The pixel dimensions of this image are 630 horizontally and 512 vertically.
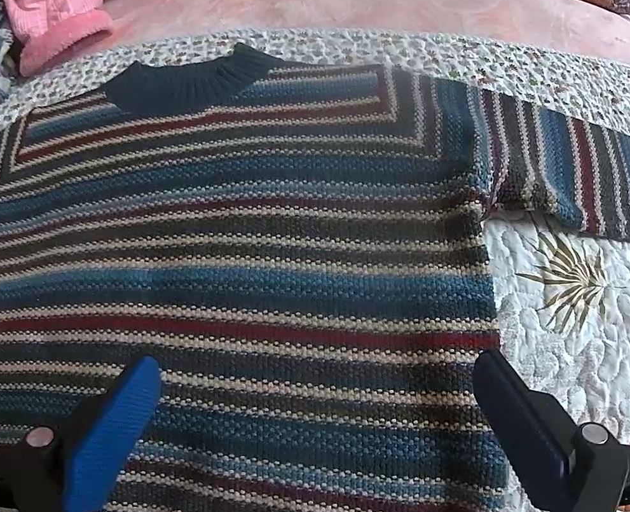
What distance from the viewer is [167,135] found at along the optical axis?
1.092 ft

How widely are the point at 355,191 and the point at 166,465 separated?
0.238 meters

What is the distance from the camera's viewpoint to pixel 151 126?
13.39 inches

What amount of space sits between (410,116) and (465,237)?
5.13 inches

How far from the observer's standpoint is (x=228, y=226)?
0.286 m

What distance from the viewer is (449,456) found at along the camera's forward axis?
0.204 meters

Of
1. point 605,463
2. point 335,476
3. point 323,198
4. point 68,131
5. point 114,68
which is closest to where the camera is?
point 605,463

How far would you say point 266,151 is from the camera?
12.45 inches

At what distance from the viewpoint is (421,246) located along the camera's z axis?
270 millimetres

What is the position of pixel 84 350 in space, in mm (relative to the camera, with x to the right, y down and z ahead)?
(-167, 70, 242)

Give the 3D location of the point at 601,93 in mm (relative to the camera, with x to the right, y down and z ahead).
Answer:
(369, -204, 368)

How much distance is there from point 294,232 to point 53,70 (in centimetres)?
47.1

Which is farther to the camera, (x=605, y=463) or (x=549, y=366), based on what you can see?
(x=549, y=366)

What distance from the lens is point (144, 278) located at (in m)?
0.268

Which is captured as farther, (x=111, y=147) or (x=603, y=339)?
(x=111, y=147)

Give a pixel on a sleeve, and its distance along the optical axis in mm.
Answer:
(609, 184), 293 mm

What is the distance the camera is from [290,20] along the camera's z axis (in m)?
0.449

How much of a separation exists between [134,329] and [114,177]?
14.9 cm
